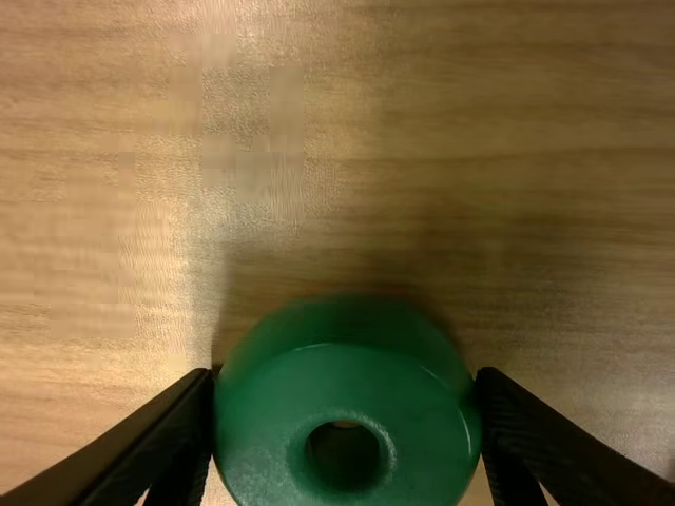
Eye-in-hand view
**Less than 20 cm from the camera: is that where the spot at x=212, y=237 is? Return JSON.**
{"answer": true}

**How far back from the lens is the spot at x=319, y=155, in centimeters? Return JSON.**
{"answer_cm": 8.3}

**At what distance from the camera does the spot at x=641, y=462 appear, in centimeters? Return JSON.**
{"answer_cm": 10.3}

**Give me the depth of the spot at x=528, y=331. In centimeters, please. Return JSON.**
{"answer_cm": 9.3}

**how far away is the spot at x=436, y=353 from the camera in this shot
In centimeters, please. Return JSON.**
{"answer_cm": 7.6}

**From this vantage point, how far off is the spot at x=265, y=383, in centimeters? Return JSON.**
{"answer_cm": 7.4}

